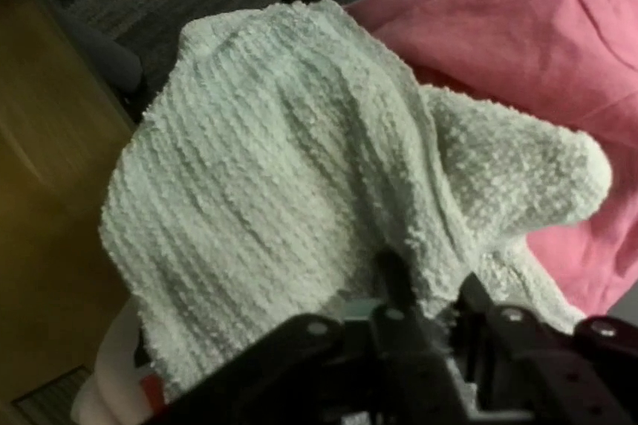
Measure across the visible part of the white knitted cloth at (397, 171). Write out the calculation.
Real size: about 14.5 cm
Edge pixels: (103, 222), (590, 138)
Size in pixels = sqrt((590 - 103)^2 + (222 - 138)^2) = 494 px
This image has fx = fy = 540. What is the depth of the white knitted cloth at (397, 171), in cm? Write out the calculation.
Distance from the camera = focal length * real size / size in pixels = 540 * 14.5 / 494 = 15.9 cm
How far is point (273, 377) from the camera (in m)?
0.103
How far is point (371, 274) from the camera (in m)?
0.163
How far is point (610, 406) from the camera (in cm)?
8.9
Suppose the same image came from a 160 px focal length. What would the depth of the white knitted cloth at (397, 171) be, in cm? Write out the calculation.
Distance from the camera = focal length * real size / size in pixels = 160 * 14.5 / 494 = 4.7 cm
